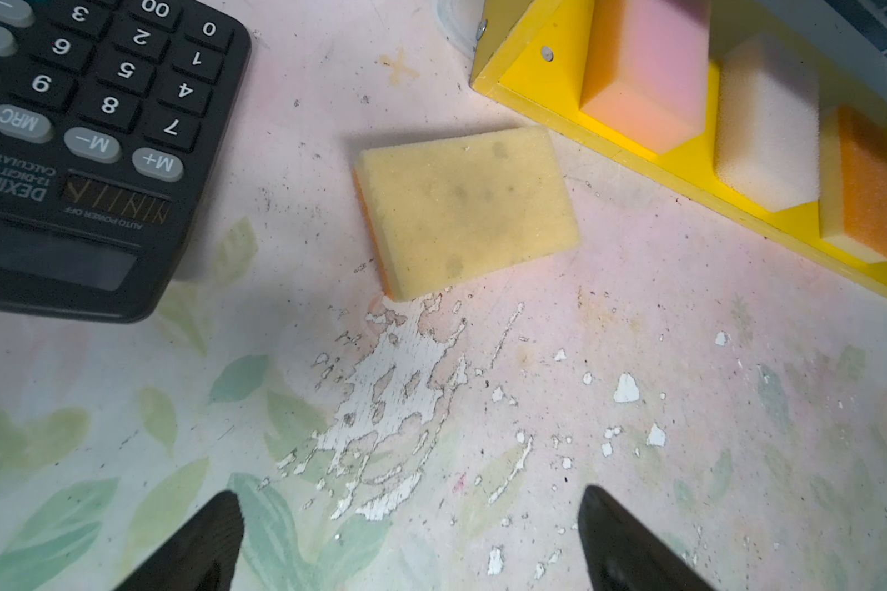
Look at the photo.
Operator: After rotating the image 180 degrees, would the black calculator be shown higher than the tan sponge @ x=466, y=209?
Robot: no
Operator: Would a student be correct in claiming the camera is closer to the black calculator than to the whitish sponge @ x=766, y=120?
Robot: yes
Operator: Is it true that the whitish sponge @ x=766, y=120 is anywhere but the left half of the image?
Robot: yes
Operator: Consider two claims. First: the pink sponge @ x=649, y=51 is farther from the lens than the black calculator. Second: the black calculator is farther from the lens than the pink sponge @ x=649, y=51. Which one is wrong, the second claim or the first claim?
Robot: the second claim
Operator: If a sideways scanning beam hits the tan sponge @ x=466, y=209 after the whitish sponge @ x=766, y=120, is it travelling toward the left or right?
Robot: left
Operator: Would tapping the black calculator from the left move it closer to the middle of the image?
Robot: yes
